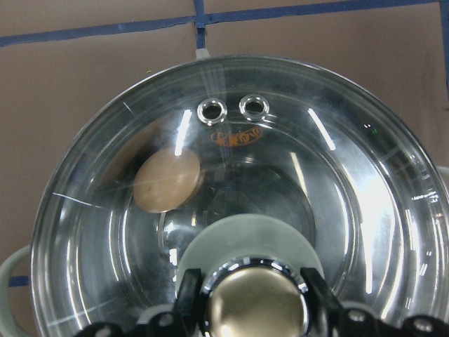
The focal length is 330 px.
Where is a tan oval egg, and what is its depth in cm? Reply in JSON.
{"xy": [167, 178], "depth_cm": 23.1}
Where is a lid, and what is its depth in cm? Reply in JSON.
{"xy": [214, 140], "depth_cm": 22.3}
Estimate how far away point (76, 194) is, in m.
0.193
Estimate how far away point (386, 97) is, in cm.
31.6
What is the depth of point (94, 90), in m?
0.317
